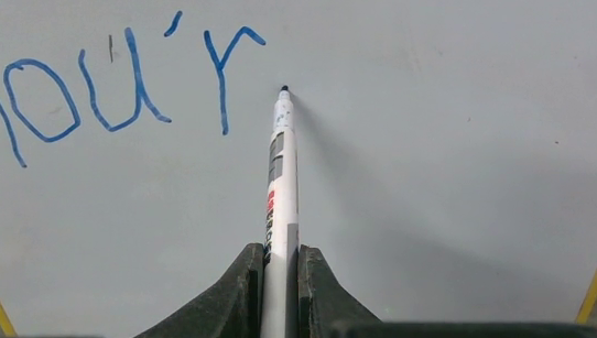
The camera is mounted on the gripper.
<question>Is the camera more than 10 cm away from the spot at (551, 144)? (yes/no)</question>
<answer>yes</answer>
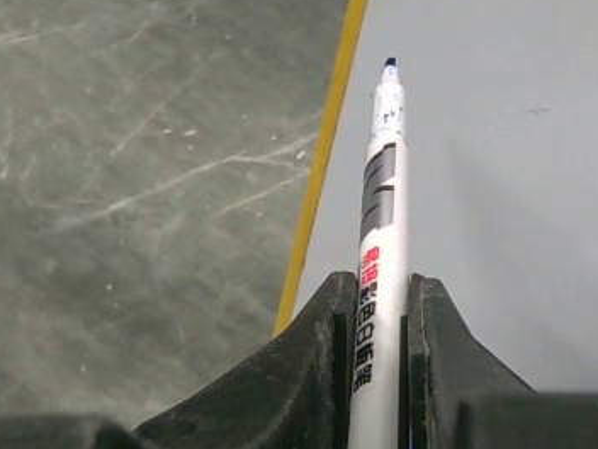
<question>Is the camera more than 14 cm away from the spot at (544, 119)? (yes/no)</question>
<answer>yes</answer>
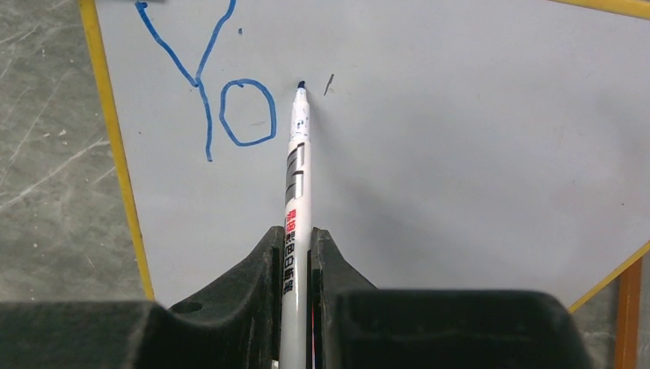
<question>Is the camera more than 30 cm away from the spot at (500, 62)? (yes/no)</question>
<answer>no</answer>
